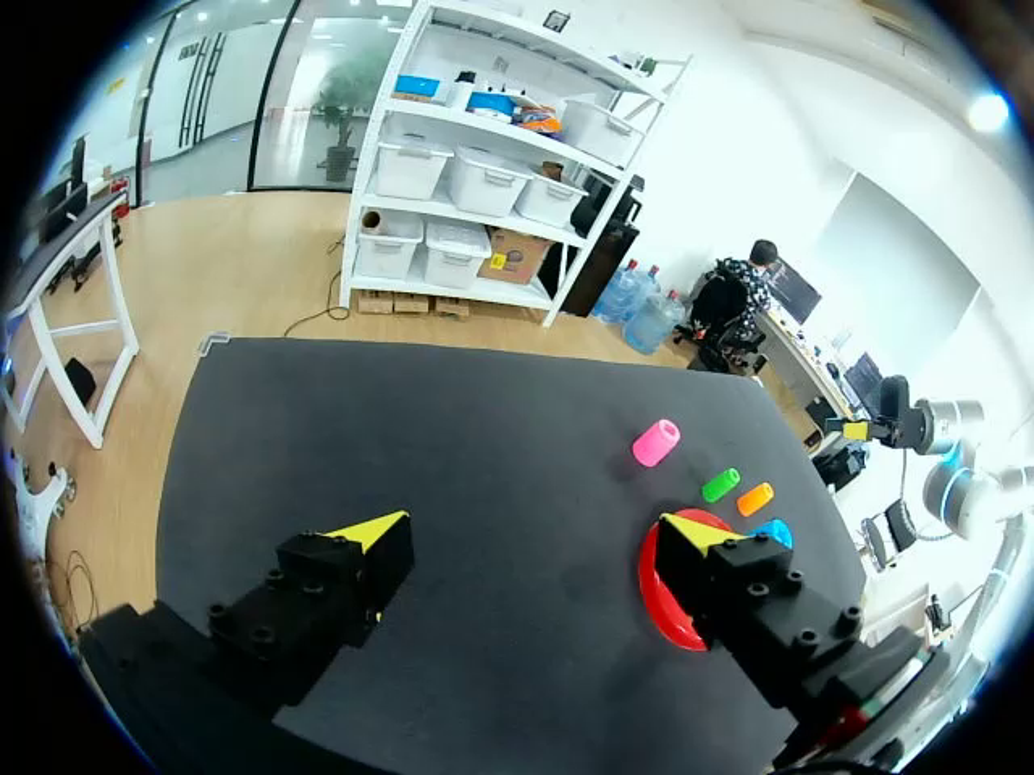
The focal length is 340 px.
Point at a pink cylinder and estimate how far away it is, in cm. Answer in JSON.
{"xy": [653, 441], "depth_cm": 39.7}
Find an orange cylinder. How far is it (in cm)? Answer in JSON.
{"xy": [755, 499], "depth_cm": 41.0}
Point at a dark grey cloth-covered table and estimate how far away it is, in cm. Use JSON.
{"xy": [420, 451], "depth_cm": 29.5}
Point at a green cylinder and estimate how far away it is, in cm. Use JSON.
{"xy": [721, 481], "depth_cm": 40.0}
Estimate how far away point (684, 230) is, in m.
2.186
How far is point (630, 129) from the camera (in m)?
1.122
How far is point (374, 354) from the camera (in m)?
0.342
